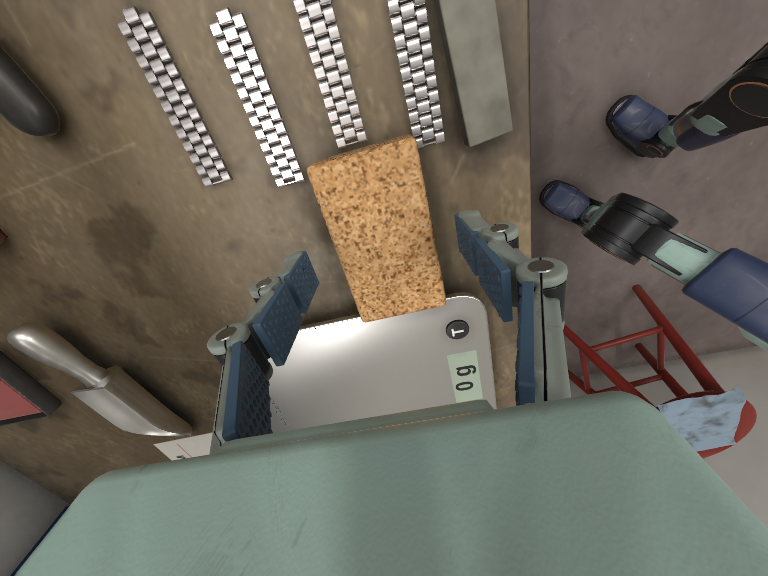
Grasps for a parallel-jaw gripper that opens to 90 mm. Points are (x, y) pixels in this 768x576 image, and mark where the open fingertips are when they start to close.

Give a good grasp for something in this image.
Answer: [[72, 378], [175, 391]]

